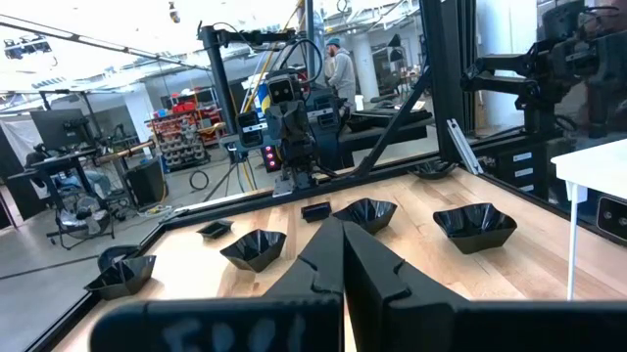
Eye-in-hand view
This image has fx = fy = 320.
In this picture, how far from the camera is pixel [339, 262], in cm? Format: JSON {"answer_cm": 7}
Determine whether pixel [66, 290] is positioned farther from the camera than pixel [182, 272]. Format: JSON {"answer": true}
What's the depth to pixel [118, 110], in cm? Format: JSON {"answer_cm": 443}
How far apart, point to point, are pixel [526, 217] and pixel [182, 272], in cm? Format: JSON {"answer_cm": 63}
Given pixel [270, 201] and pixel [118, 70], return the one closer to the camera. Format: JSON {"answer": "pixel [270, 201]"}
